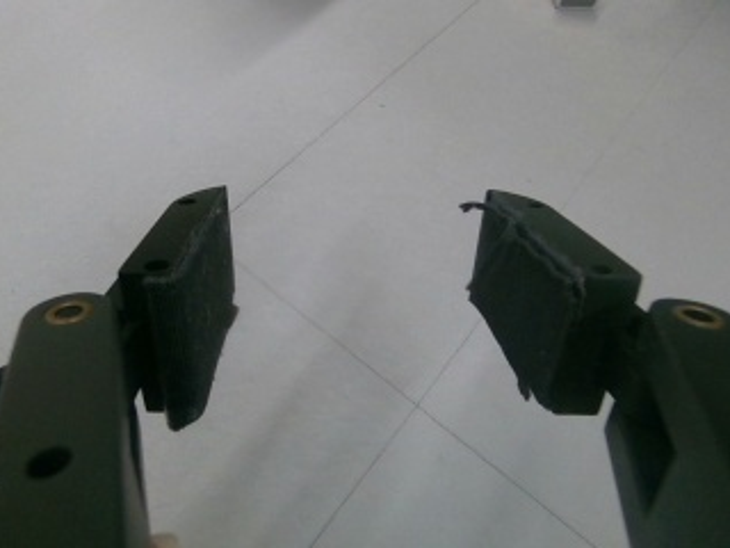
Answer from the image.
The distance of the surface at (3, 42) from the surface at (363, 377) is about 22.7 cm.
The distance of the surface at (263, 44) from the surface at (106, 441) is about 21.2 cm.
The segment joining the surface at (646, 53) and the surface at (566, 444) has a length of 18.9 cm.
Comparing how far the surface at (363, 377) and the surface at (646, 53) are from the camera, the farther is the surface at (646, 53).
